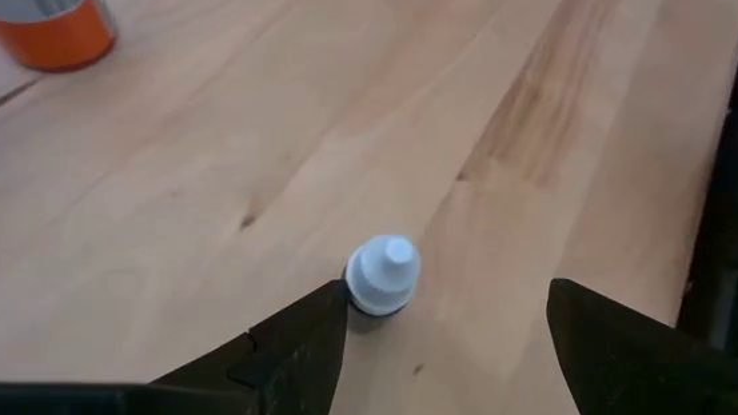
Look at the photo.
- What's the z-distance of the small white-capped dropper bottle seen at (383, 272) from the camera? Answer in metres. Answer in a sentence.
- The small white-capped dropper bottle seen at (383, 272) sits about 0.105 meters away.
- what depth is the point at (67, 306) at
Answer in metres. Answer in a sentence.
- It's roughly 0.121 meters from the lens.
- Depth estimate for the point at (154, 106), please. Answer in metres. Answer in a sentence.
- I'd estimate 0.150 meters.
- Estimate, in the real 3D scene, the distance from the point at (127, 76) to the small white-capped dropper bottle seen at (383, 272). Answer in metres. Answer in a sentence.
- It's about 0.116 meters.
- What depth would a depth sensor at the camera report for the point at (643, 307)? Answer in metres. Answer in a sentence.
- I'd estimate 0.146 meters.
- Under 0.1 meters from the camera, the point at (127, 76)? (Y/N)
- N
